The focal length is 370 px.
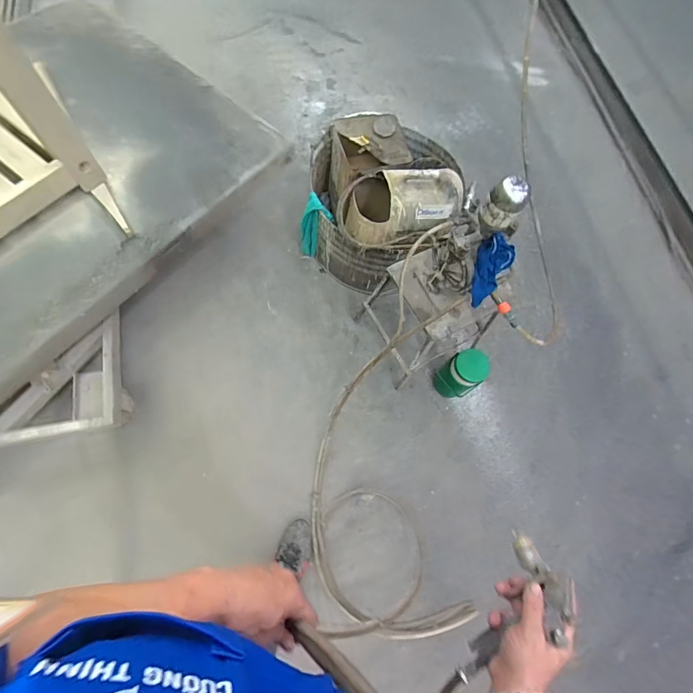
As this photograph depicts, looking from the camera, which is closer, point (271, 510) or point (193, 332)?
point (271, 510)

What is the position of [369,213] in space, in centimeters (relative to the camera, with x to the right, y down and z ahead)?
(8.0, -46.0, 127.2)

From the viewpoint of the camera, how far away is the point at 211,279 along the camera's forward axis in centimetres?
141.8

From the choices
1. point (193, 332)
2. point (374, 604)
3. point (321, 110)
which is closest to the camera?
point (374, 604)

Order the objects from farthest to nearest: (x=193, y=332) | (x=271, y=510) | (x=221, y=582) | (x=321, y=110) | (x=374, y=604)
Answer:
(x=321, y=110) → (x=193, y=332) → (x=271, y=510) → (x=374, y=604) → (x=221, y=582)

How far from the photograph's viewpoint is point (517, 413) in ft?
4.635

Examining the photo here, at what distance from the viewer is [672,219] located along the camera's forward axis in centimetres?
153.0

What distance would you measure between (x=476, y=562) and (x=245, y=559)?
2.404 feet

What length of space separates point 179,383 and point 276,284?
0.518 meters

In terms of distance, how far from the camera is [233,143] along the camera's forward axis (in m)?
1.176

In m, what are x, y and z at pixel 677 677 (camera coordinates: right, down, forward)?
(1.003, 1.003, 1.117)

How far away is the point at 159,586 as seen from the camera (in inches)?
13.66

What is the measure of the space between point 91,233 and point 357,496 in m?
1.126

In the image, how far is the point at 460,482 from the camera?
128.4 cm

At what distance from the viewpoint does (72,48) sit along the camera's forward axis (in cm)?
118.4

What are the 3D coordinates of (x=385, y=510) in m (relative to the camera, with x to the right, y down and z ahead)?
(0.130, 0.547, 1.233)

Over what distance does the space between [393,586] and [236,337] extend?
987mm

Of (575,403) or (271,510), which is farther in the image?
(575,403)

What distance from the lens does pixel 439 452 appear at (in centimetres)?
132.4

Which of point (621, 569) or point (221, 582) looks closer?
point (221, 582)

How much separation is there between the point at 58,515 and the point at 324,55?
2.218m

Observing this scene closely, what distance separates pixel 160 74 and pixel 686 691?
251.5cm

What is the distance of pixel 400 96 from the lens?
1714 millimetres
